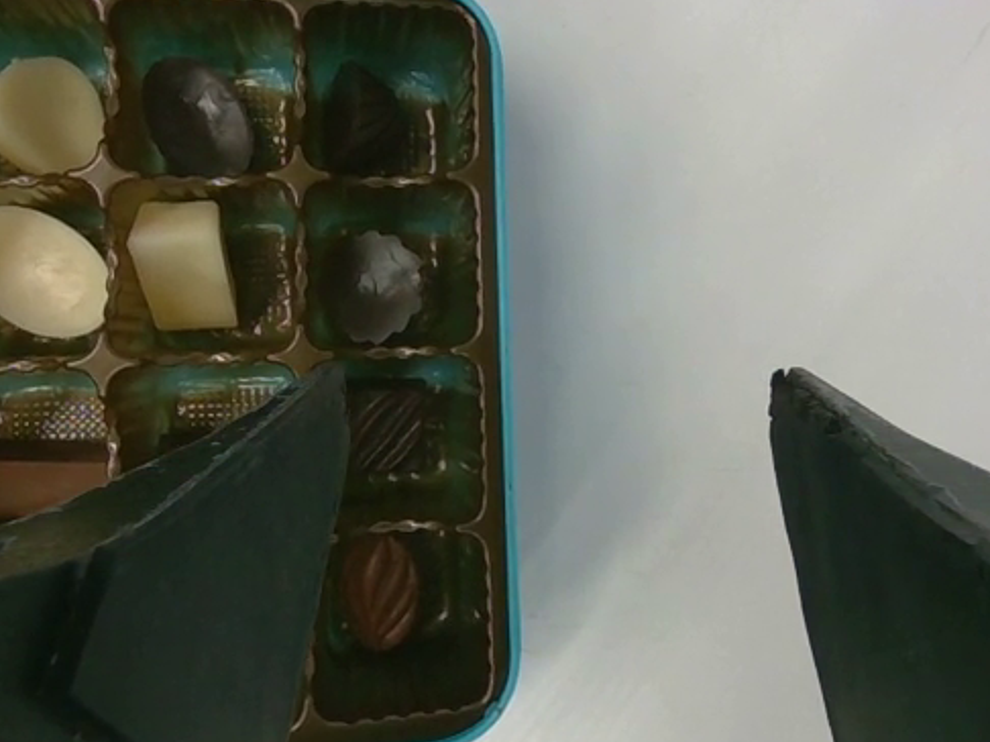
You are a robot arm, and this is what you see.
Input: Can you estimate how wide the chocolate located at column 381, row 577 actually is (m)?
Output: 0.02 m
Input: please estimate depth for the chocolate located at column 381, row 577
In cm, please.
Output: 22 cm
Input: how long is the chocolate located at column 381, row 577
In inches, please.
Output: 1 in
